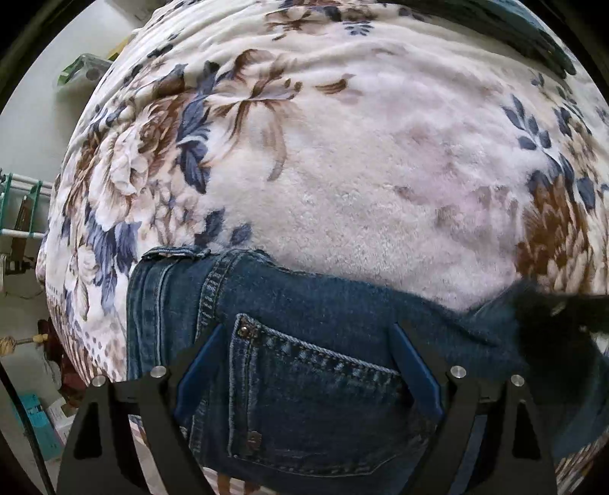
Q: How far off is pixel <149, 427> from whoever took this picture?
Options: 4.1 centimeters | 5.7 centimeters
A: 4.1 centimeters
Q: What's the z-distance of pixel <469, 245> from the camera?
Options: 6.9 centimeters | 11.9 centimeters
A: 11.9 centimeters
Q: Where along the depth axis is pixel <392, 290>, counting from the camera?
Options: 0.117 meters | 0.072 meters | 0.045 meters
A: 0.117 meters
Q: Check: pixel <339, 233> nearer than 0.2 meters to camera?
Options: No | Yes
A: Yes
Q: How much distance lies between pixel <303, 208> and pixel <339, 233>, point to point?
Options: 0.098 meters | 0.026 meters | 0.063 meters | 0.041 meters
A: 0.026 meters
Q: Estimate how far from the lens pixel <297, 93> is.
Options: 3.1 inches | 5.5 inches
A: 5.5 inches
